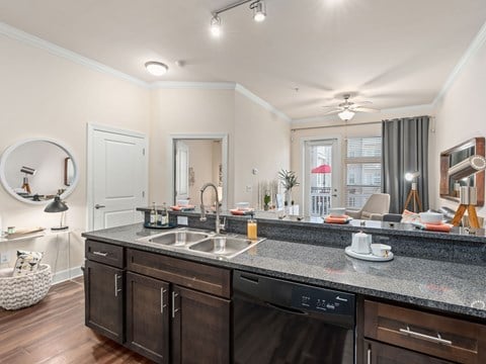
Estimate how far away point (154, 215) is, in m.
2.400
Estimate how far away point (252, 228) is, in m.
1.949
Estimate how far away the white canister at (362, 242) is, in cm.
151.0
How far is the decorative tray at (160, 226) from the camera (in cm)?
233.6
